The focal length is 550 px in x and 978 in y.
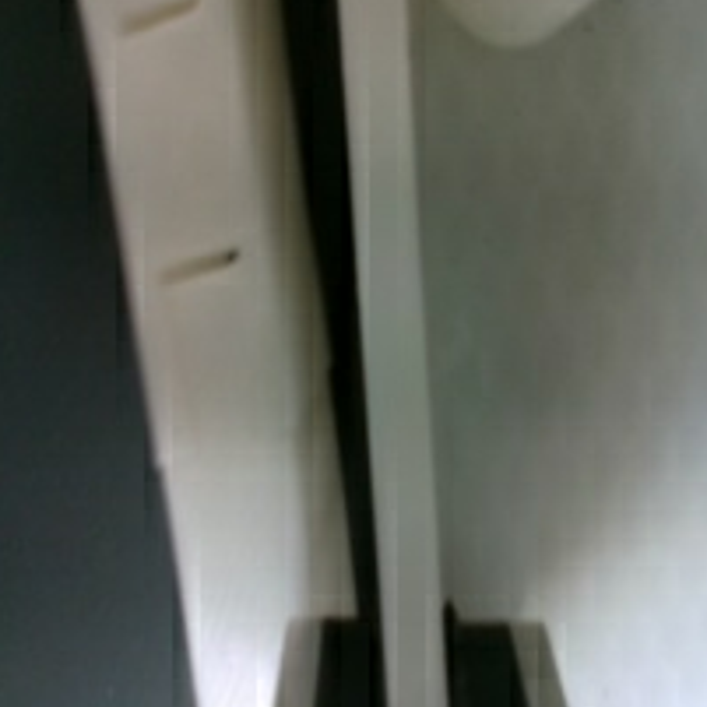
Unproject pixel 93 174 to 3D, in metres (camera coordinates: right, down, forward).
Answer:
(-0.052, -0.020, 0.113)

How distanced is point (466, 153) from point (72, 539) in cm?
9.6

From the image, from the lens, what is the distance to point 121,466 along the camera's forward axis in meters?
0.118

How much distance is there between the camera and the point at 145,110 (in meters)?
0.080

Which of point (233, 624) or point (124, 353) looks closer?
point (233, 624)

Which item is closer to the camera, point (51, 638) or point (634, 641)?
point (634, 641)

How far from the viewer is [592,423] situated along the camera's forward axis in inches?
3.09

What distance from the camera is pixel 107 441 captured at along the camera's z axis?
118 millimetres

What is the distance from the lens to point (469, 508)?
0.082 meters

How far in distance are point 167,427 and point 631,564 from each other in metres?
0.069

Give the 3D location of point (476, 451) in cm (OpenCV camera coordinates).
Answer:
(1.8, 0.8, 8.1)

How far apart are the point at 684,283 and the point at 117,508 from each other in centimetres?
10.8

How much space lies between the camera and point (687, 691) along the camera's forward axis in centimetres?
8.0

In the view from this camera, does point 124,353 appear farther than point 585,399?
Yes

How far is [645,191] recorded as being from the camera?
75mm

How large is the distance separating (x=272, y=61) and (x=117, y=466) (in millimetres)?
60

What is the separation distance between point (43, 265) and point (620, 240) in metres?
0.108

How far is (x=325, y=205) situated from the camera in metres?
0.101

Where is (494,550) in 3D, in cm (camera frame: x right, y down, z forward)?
(2.1, 1.7, 8.2)

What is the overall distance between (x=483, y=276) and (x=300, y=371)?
28 mm

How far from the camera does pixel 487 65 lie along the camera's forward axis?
0.248ft
